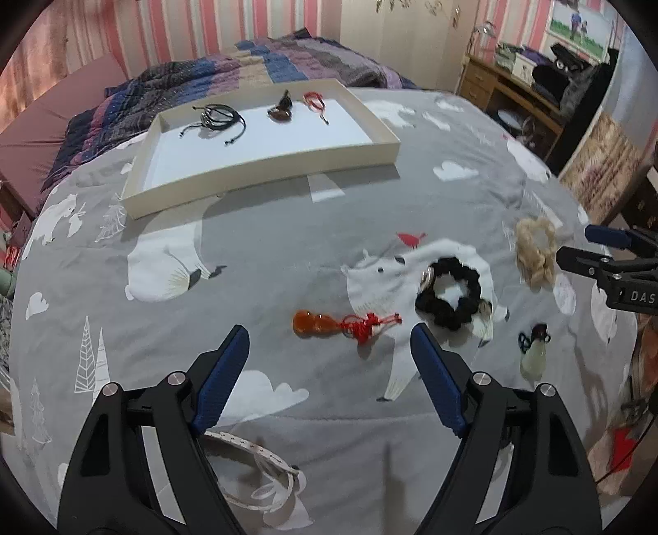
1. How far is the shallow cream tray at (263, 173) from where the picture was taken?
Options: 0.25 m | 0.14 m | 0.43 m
0.25 m
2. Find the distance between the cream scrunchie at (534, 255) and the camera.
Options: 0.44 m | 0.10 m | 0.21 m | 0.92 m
0.21 m
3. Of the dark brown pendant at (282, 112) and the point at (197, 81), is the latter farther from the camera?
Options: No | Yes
Yes
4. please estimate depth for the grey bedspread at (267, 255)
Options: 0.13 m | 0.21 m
0.21 m
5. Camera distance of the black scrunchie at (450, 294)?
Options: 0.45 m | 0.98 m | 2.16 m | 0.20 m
0.20 m
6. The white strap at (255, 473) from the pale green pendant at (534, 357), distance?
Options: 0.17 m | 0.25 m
0.25 m
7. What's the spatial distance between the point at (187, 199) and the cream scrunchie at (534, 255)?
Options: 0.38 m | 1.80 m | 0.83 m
0.38 m
